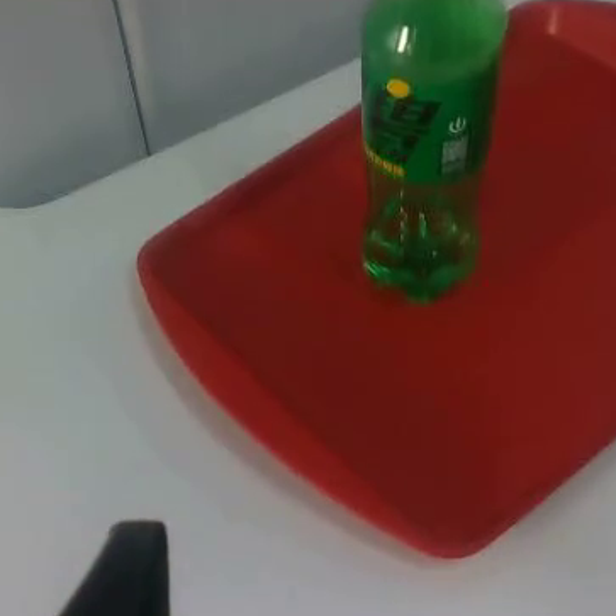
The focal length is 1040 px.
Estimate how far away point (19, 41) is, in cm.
60.7
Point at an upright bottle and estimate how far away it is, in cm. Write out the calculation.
Location: (430, 99)
Edge pixels: (362, 80), (496, 97)
Size in pixels = √((496 − 362)² + (97 − 80)²) = 135 px
Physical size ≈ 6.0 cm
Distance from the camera = focal length × physical size / size in pixels = 1040 × 6.0 / 135 = 46.2 cm
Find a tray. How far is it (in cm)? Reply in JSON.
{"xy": [599, 321], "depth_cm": 54.6}
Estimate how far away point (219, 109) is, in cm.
72.2
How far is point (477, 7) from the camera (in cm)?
43.7
